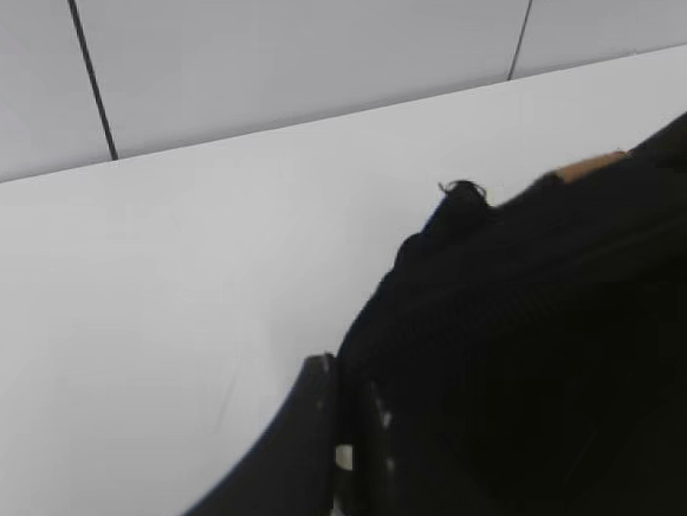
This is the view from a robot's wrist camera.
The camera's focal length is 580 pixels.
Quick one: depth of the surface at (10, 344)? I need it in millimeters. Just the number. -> 357
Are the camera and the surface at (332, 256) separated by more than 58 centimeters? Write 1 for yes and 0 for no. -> 0
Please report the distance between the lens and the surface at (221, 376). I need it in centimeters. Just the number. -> 35.0
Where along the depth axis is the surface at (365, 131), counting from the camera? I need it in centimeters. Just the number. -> 51.8
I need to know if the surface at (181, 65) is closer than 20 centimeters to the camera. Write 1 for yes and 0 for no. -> 0
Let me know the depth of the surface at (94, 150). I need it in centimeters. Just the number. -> 46.5
